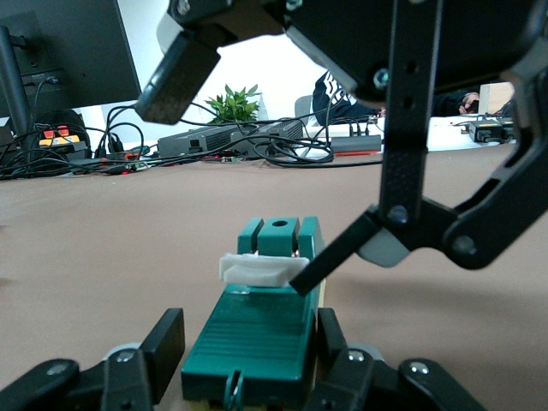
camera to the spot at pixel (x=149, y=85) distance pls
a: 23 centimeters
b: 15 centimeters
b
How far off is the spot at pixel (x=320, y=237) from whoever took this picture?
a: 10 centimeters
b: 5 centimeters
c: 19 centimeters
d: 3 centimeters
c
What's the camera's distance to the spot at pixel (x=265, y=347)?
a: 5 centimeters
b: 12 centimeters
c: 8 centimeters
b
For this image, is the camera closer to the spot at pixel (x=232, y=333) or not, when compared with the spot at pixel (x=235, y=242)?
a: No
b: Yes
b
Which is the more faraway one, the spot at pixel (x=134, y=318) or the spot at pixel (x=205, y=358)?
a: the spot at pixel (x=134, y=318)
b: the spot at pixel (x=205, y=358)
a
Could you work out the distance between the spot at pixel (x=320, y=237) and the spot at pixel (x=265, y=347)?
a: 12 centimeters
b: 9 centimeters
b
